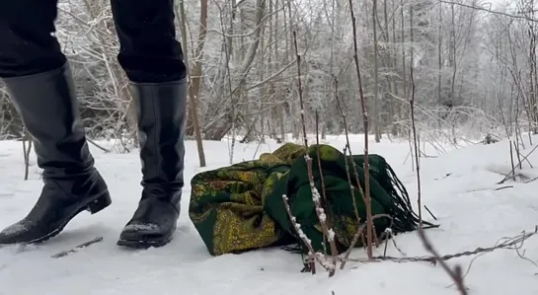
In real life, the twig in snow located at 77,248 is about 0.12 m long.
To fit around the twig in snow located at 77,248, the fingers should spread 0.01 m.
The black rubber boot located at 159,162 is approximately 0.10 m in width.
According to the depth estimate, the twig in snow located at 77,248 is 1.65 m from the camera.
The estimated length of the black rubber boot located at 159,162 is 0.38 m.
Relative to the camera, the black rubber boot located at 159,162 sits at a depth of 1.75 m.
